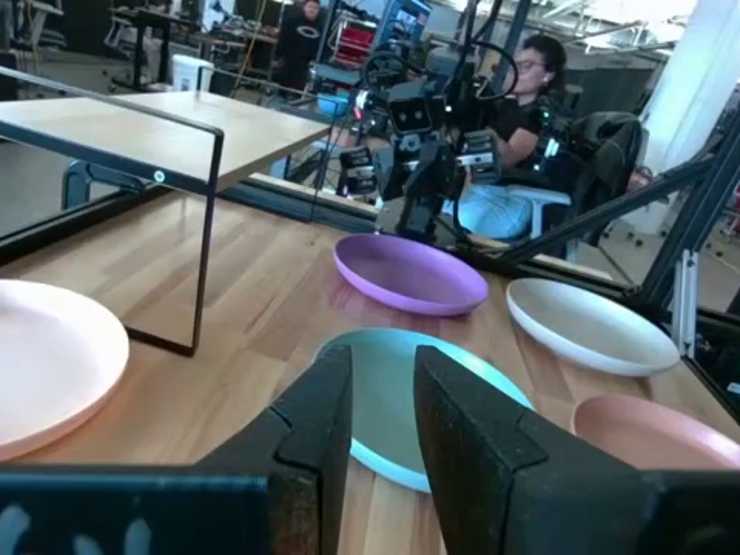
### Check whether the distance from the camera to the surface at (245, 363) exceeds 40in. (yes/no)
No

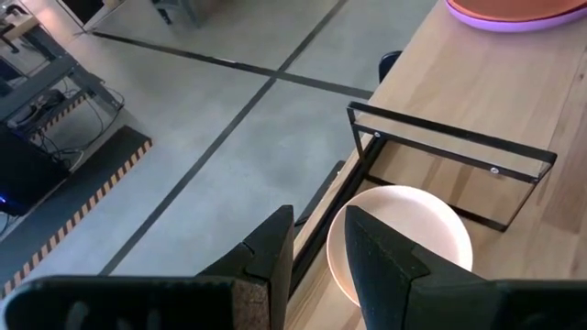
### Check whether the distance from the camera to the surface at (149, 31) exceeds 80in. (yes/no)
Yes

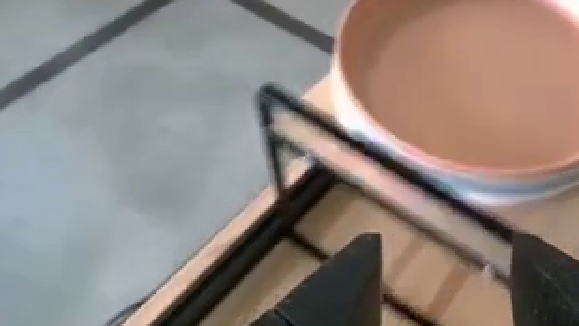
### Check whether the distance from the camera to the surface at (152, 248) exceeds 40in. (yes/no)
Yes

